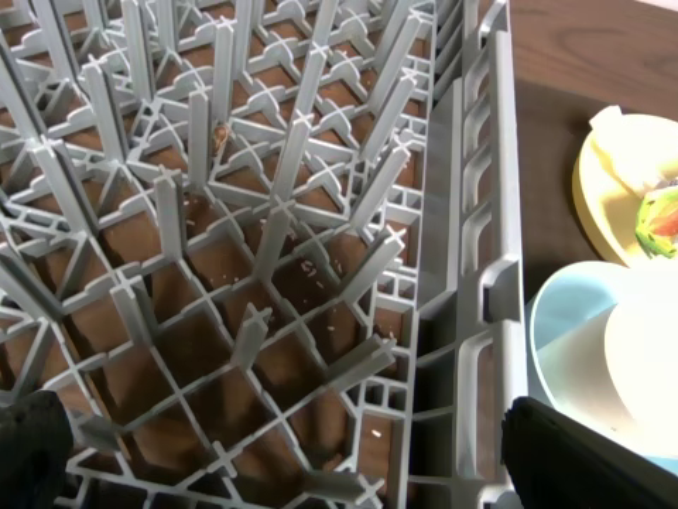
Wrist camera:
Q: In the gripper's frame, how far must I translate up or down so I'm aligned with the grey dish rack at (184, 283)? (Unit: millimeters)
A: Down by 62 millimeters.
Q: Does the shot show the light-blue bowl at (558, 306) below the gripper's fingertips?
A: No.
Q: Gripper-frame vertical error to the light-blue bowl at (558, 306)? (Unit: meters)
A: Down by 0.079 meters.
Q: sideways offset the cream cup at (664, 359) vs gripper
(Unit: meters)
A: Right by 0.170 meters.
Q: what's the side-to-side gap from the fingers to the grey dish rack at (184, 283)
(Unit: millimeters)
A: Left by 60 millimeters.
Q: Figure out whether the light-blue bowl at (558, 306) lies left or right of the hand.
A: Right.
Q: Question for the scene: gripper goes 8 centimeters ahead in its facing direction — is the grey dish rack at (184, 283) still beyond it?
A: Yes.
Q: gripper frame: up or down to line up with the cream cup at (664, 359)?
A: Down.
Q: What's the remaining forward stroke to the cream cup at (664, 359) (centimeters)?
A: Roughly 9.1 centimeters.
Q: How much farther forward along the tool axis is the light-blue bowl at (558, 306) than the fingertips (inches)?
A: Roughly 6.6 inches.
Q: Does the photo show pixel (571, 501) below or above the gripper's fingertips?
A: Below.
